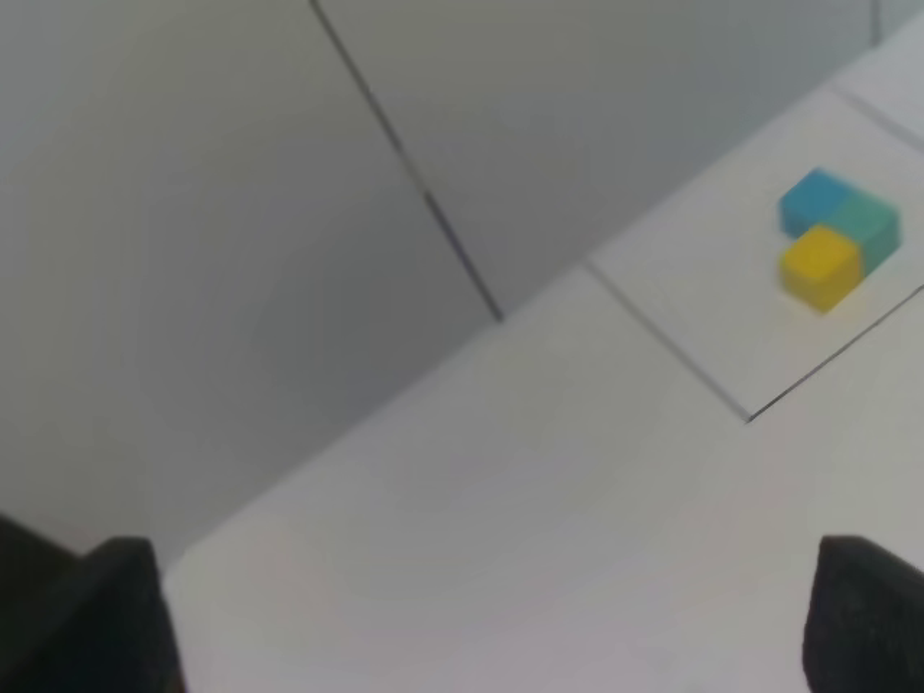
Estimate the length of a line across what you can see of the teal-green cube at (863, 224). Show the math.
Real size ≈ 4.7 cm
Endpoints: (843, 202), (890, 253)
Size in pixels = √((890 - 843)² + (253 - 202)²) = 69 px
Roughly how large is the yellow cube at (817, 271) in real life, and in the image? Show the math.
Real size ≈ 5.1 cm
Endpoints: (794, 295), (850, 239)
Size in pixels = √((850 - 794)² + (295 - 239)²) = 79 px
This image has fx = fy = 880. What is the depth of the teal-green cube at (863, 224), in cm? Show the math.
Distance = focal length · real size / size in pixels = 880 · 4.7 / 69 = 59.9 cm
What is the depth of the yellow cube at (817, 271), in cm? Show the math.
Distance = focal length · real size / size in pixels = 880 · 5.1 / 79 = 56.8 cm
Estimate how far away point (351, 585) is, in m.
0.671
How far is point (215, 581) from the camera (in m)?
0.733
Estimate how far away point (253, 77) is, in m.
0.519
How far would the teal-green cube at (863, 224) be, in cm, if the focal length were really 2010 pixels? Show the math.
Distance = focal length · real size / size in pixels = 2010 · 4.7 / 69 = 136.9 cm
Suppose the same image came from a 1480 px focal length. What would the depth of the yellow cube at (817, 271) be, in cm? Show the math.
Distance = focal length · real size / size in pixels = 1480 · 5.1 / 79 = 95.5 cm
